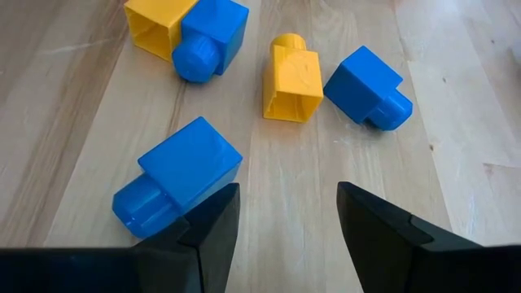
<question>If a laser pointer's dot moved from the blue brick seen at column 214, row 21 to the yellow block seen at column 297, row 105 on a screen displaying this picture, would it travel left or right? Return JSON.</question>
<answer>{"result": "right"}</answer>
<question>If the aim is to nudge the blue brick seen at column 214, row 21 so it ends up nearer the small blue block seen at column 361, row 89, should the gripper contact the blue brick seen at column 214, row 21 on its right or left side from the camera's perspective? Return JSON.</question>
<answer>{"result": "left"}</answer>
<question>Treated as a south-up map, would the blue brick seen at column 214, row 21 lie to the south of the small blue block seen at column 361, row 89? Return JSON.</question>
<answer>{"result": "yes"}</answer>
